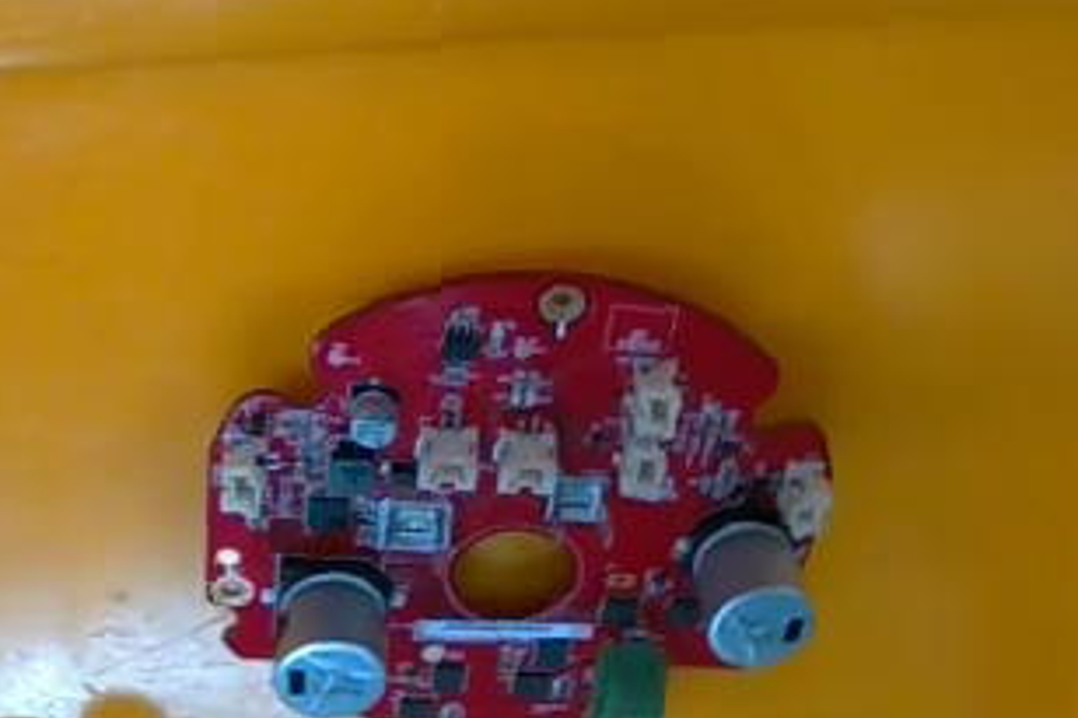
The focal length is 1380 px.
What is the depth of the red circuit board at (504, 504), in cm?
19.7
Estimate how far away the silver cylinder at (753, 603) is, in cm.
20.3
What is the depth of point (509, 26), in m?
0.121
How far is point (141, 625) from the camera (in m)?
0.214
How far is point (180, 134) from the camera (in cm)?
18.4
